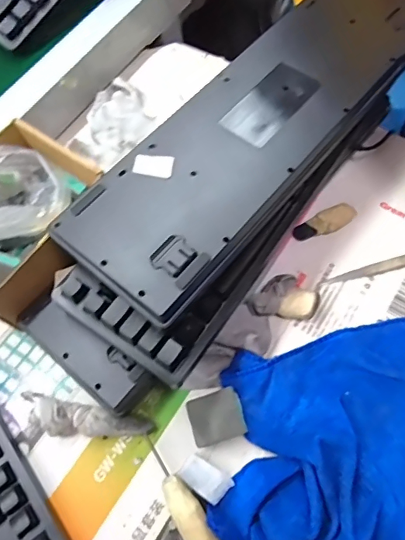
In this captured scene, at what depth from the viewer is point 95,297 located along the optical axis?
0.392 meters

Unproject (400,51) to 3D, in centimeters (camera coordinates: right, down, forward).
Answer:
(19.1, -21.1, 43.0)

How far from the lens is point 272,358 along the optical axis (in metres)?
0.420

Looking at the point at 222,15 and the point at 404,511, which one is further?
the point at 222,15

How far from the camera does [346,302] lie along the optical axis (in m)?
0.451

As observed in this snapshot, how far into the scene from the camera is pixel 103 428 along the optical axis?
408mm

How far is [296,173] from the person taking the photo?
389mm

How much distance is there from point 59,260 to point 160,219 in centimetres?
11.0

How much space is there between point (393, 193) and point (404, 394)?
212 millimetres

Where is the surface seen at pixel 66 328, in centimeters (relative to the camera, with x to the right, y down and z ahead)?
(-11.9, 5.1, 41.6)

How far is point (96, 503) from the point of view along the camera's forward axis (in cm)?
40.5

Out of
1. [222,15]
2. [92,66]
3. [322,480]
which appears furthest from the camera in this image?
[222,15]

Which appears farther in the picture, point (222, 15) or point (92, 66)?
point (222, 15)

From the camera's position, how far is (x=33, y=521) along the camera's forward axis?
1.246 feet

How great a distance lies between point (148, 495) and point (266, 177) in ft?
0.938

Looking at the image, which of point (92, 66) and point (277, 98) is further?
point (92, 66)

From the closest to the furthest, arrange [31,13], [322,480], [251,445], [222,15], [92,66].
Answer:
[322,480], [251,445], [31,13], [92,66], [222,15]

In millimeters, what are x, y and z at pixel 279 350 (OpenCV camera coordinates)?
(74, 76, 442)

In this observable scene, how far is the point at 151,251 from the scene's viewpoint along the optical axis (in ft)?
1.194

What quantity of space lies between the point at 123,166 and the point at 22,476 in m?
0.272

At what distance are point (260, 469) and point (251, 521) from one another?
0.038m

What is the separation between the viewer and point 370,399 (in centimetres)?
40.5

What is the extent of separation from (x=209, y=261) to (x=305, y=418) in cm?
15.9
